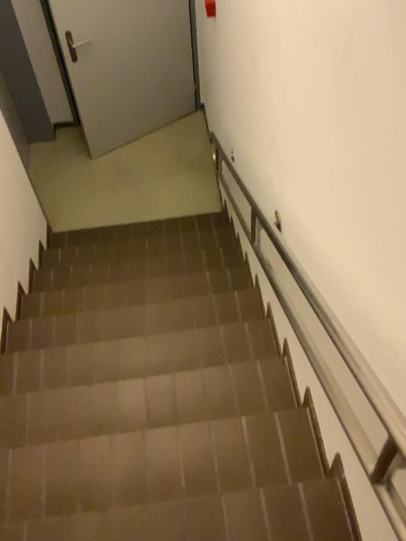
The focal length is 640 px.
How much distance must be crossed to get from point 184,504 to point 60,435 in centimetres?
59

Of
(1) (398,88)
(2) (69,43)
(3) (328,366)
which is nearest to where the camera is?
(1) (398,88)

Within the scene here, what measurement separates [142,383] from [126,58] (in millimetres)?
2625

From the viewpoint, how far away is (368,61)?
107 cm

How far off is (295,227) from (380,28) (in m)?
0.96

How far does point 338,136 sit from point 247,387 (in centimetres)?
119

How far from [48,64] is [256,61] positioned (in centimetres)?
255

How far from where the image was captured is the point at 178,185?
14.7 feet

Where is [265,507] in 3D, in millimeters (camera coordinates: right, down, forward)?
(169, 641, 1754)

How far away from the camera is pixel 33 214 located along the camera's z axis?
3.83 meters

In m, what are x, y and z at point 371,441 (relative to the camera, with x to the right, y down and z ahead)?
(0.34, 0.34, 1.29)

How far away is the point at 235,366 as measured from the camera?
8.03 ft

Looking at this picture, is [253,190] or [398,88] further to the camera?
[253,190]

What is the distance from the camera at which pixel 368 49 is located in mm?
1058

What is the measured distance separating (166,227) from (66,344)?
1460 mm

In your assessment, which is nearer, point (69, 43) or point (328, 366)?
point (328, 366)

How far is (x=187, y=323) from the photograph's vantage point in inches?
112

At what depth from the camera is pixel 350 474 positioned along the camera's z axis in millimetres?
1515

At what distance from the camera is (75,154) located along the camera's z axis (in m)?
4.74

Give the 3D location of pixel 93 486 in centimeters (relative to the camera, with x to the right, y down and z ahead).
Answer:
(-33, 65, 196)

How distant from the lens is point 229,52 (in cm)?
289

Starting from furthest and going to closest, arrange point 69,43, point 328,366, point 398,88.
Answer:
point 69,43, point 328,366, point 398,88
